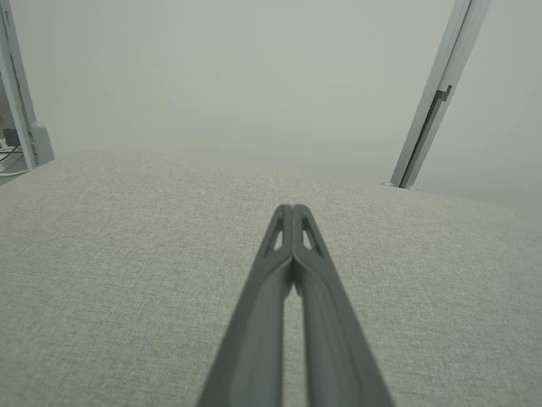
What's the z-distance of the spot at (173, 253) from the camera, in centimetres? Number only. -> 26.7
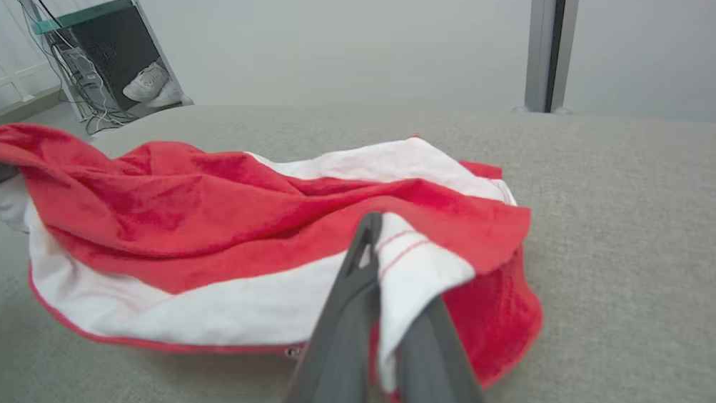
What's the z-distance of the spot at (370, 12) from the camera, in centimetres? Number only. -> 66.3
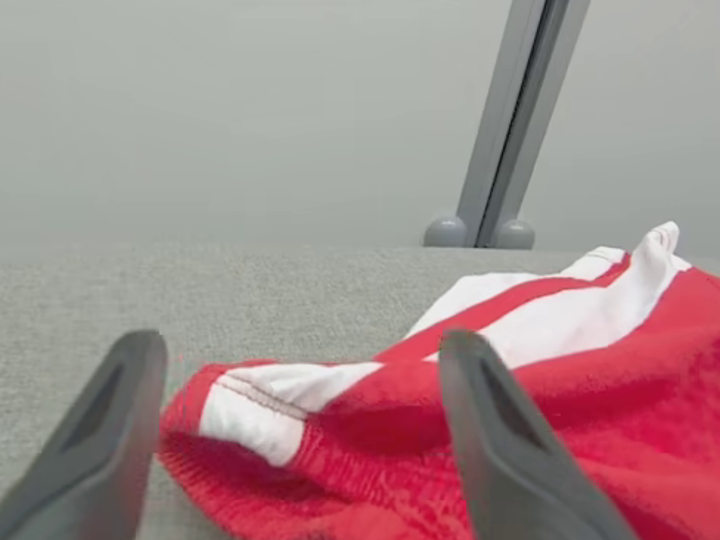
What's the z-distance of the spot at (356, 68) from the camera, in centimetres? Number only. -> 61.4
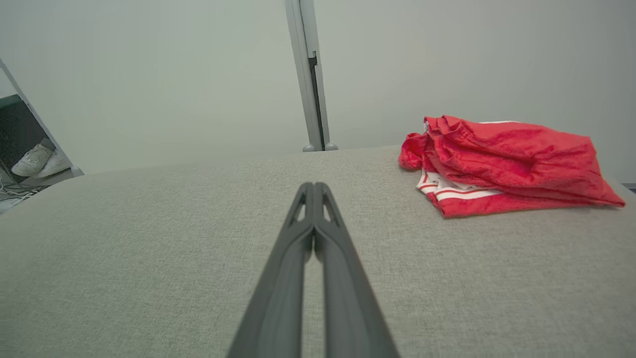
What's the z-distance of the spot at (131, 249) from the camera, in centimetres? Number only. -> 28.6
